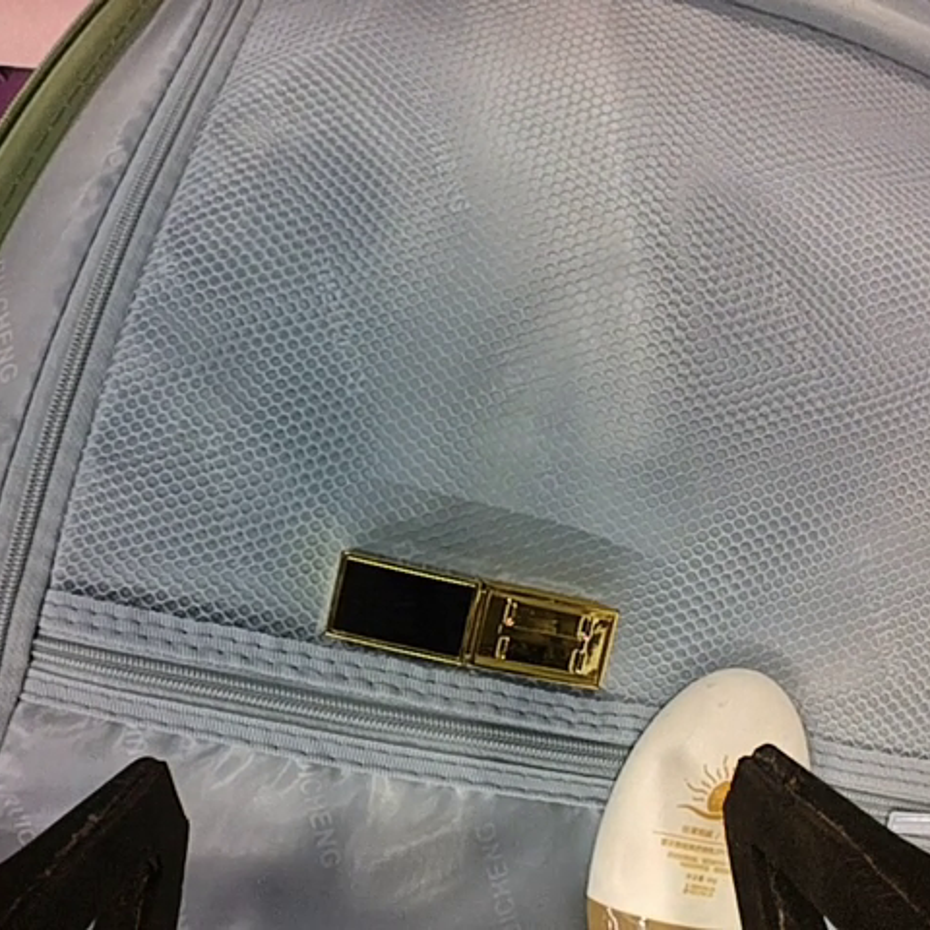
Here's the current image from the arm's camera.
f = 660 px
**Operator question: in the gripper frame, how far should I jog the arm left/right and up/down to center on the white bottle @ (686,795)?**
2.5 inches to the right and 2.4 inches down

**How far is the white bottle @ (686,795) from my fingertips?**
3.8 inches

